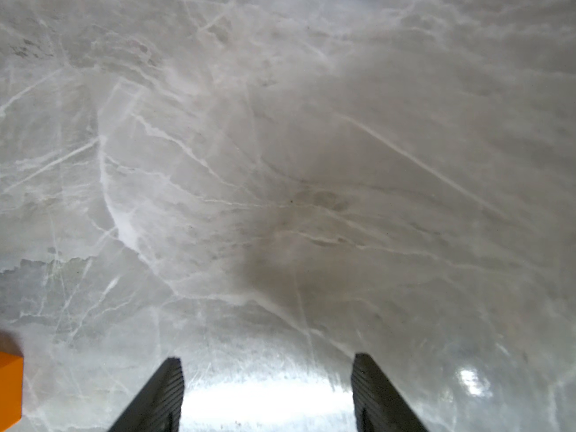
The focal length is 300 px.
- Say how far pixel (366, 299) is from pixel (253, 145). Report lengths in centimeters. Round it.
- 7 cm
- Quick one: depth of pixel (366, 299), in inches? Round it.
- 5 in
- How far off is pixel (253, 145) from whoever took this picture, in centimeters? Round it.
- 12 cm
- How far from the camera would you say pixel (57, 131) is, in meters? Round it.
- 0.14 m
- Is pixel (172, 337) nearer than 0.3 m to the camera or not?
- yes
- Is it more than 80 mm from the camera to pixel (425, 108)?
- yes
